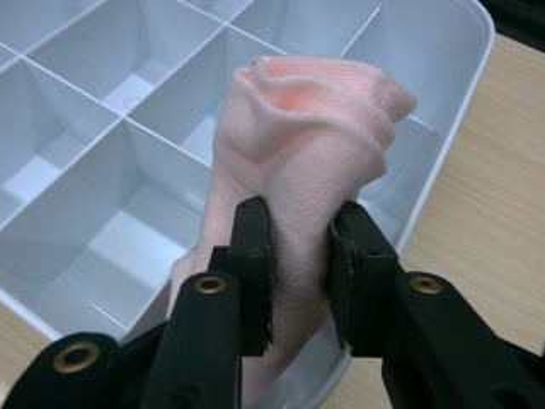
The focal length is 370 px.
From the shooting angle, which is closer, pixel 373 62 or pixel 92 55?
pixel 92 55

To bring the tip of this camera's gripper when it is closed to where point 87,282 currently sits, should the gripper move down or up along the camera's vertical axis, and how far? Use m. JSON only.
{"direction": "down", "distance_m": 0.030}

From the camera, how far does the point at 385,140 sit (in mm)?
87

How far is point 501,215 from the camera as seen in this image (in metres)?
0.233

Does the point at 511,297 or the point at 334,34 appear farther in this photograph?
the point at 334,34

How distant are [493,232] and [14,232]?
24.8 cm

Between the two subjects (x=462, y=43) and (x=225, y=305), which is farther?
(x=462, y=43)

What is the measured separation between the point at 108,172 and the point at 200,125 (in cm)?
7.8

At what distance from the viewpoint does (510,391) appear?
0.149 feet

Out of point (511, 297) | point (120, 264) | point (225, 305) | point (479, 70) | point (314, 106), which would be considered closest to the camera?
point (225, 305)

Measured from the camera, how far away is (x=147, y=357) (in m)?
0.065

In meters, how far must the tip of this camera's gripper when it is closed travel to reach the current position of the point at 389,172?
0.113

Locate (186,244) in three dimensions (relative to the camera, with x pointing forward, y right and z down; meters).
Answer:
(0.196, -0.046, 0.021)

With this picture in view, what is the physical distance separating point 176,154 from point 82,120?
0.216ft

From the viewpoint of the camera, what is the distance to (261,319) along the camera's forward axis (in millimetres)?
73

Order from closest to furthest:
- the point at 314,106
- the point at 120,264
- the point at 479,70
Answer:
the point at 314,106, the point at 479,70, the point at 120,264

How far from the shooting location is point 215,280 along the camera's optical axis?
6.9cm

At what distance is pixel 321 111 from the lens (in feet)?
0.274

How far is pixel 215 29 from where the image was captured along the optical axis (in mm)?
204

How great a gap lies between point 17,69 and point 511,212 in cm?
28.7

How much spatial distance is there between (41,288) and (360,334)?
0.530 ft

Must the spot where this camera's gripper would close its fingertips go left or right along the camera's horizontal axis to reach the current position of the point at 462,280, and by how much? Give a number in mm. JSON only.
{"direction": "right", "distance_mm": 100}

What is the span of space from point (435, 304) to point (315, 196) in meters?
0.034

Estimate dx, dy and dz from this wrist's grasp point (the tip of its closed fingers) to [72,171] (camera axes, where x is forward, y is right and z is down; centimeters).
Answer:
(3.4, -8.7, -2.2)

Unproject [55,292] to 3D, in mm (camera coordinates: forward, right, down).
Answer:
(176, -105, 43)

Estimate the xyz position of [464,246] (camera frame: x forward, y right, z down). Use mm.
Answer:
(219, 113, 25)

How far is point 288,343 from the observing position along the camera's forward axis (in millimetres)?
92
